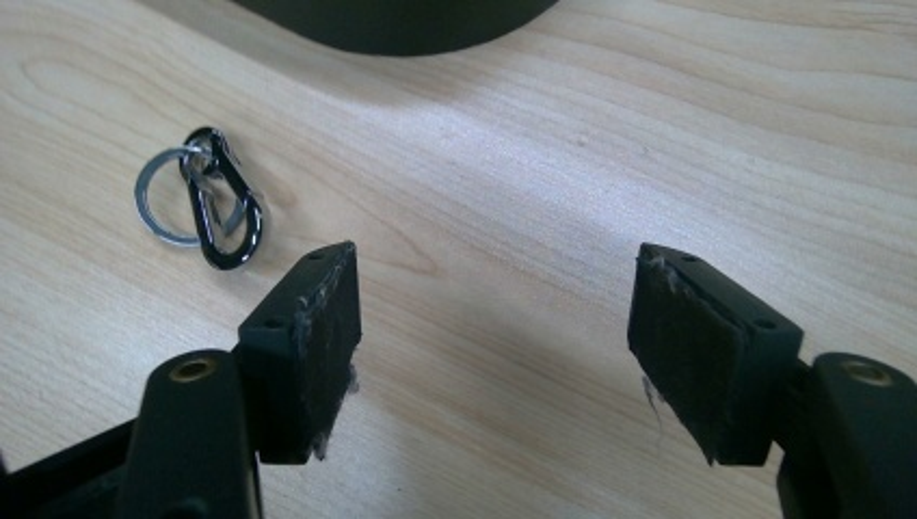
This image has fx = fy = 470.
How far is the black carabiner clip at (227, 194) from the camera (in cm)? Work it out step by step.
True size ≈ 1.7 cm
Edges: (191, 204), (250, 189)
Size in the image = √((250 - 191)² + (204 - 189)²) = 61 px
Depth = focal length × true size / size in the image = 470 × 1.7 / 61 = 13.1 cm
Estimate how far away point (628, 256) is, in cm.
13.9
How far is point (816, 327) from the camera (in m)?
0.14
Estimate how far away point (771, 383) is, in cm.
6.9
